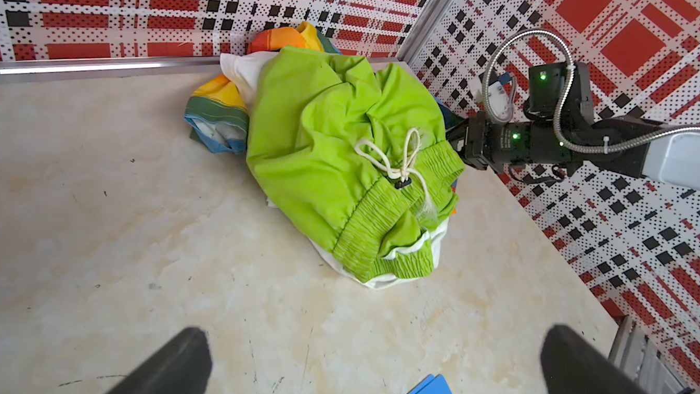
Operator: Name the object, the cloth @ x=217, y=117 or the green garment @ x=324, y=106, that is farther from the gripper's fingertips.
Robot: cloth
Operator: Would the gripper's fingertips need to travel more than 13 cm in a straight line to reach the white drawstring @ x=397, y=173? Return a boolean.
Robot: True
